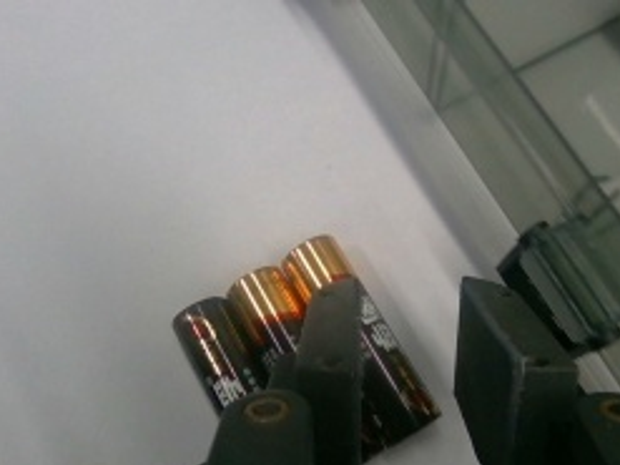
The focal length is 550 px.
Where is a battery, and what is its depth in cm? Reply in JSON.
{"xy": [214, 343], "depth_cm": 11.9}
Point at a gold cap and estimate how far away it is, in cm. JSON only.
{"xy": [315, 265], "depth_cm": 12.3}
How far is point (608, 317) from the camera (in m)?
0.098
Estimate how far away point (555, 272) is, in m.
0.105
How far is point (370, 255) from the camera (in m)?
0.137
